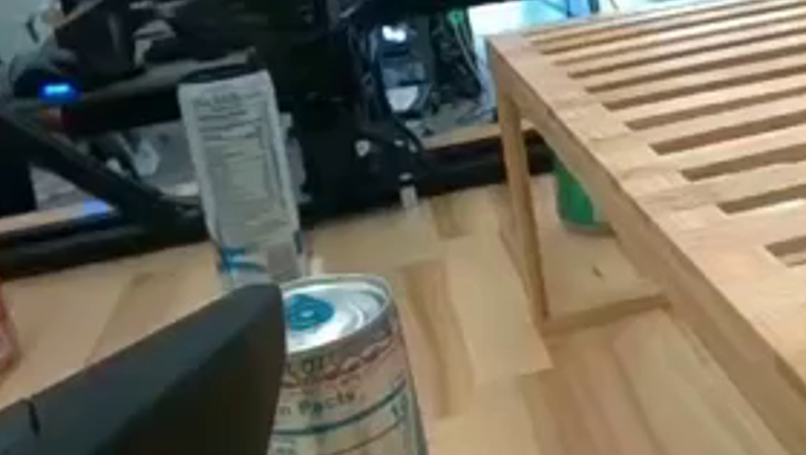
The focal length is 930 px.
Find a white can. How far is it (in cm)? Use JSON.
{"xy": [223, 93], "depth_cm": 56.1}
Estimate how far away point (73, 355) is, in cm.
59.0
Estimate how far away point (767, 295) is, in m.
0.181
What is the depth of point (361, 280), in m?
0.301
